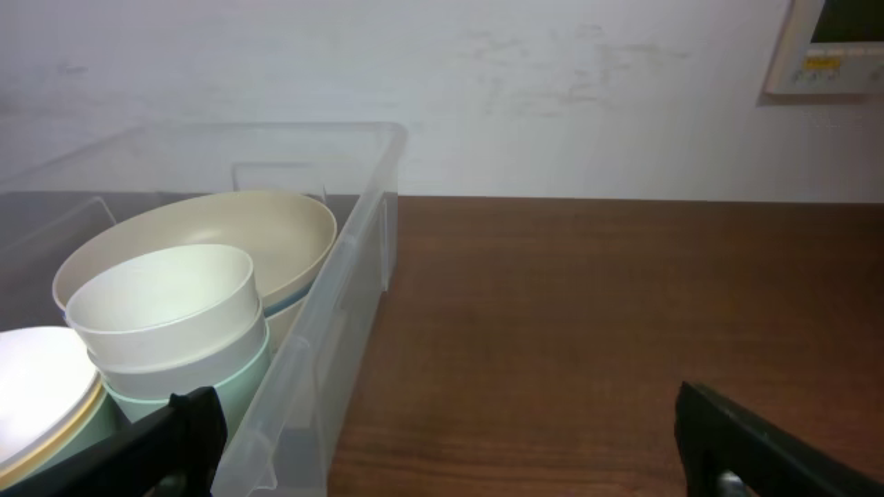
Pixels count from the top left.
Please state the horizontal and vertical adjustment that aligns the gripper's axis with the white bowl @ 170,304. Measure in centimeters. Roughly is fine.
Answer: Left: 16 cm; down: 7 cm
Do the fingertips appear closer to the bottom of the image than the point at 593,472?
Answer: No
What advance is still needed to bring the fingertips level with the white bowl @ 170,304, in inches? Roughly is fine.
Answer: Approximately 6 in
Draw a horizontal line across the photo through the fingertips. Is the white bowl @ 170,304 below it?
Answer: No
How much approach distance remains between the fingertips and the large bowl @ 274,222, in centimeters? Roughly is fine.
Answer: Approximately 33 cm
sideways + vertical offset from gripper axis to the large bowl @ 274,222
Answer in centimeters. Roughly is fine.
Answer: Left: 16 cm; down: 9 cm
